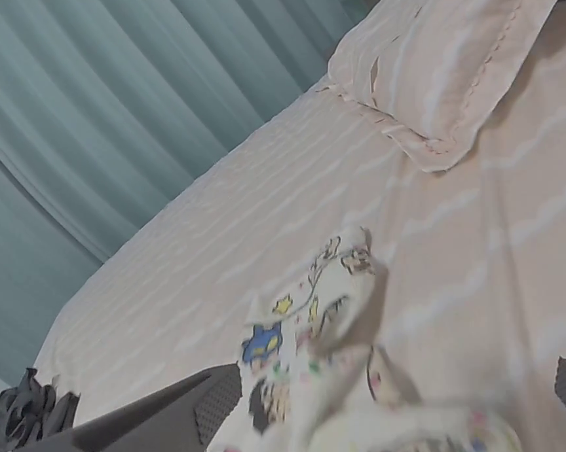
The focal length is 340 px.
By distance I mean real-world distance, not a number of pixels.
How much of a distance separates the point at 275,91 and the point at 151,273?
0.939m

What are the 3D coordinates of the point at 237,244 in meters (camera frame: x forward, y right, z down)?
(0.515, -0.068, 0.027)

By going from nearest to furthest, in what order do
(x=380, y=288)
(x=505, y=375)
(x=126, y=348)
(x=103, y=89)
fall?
(x=505, y=375) → (x=380, y=288) → (x=126, y=348) → (x=103, y=89)

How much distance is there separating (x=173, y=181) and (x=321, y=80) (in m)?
0.836

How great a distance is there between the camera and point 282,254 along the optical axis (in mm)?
392

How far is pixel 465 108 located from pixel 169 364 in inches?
17.70

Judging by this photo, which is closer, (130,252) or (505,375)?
(505,375)

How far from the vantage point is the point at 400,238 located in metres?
0.268

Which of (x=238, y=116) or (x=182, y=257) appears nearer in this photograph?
(x=182, y=257)

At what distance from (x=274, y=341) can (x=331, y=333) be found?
3.07 inches

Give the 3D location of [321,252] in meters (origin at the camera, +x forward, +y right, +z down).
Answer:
(0.328, 0.036, 0.025)

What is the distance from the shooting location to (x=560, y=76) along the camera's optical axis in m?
0.251

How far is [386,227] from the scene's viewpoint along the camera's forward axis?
0.953ft

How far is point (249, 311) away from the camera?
0.347 m

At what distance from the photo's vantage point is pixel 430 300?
0.208 m

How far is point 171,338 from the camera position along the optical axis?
1.493 feet

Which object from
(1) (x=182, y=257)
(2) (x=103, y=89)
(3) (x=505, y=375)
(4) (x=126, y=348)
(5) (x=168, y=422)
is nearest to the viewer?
(5) (x=168, y=422)

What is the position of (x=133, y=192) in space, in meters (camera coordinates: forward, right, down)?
(1.552, -0.686, -0.141)

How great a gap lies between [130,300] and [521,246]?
760 millimetres

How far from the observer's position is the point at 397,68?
363 mm

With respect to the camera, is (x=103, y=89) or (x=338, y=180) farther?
(x=103, y=89)

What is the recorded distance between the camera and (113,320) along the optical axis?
0.741 metres

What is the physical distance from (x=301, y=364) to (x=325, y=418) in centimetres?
3.6
